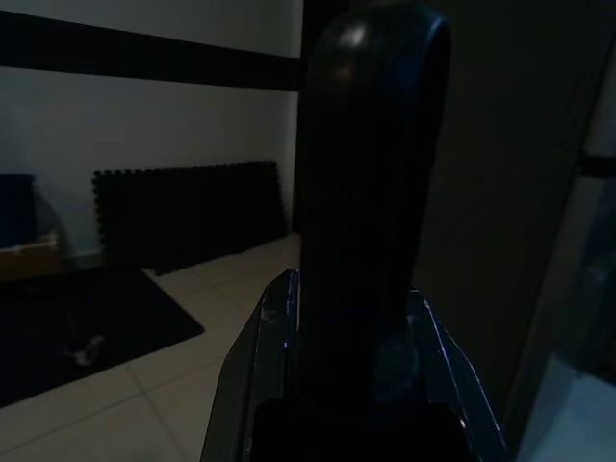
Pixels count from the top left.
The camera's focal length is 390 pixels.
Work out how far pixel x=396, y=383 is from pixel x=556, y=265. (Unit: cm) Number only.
89.3
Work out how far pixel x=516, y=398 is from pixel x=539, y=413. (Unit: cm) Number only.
8.9
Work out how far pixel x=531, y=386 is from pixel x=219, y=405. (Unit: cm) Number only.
100.9
